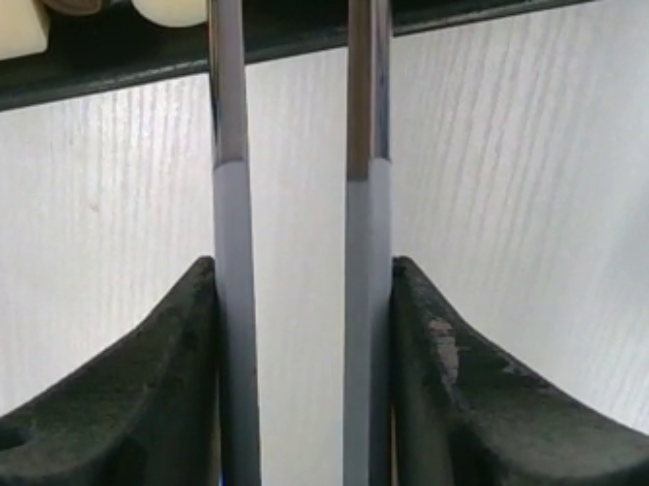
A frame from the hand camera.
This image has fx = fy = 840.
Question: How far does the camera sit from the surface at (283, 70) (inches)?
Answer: 9.5 inches

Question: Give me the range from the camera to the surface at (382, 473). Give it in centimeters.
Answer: 11.9 centimeters

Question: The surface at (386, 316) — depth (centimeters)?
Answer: 12.0 centimeters

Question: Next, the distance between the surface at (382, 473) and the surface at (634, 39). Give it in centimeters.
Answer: 17.4 centimeters

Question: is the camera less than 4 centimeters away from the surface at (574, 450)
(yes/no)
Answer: no

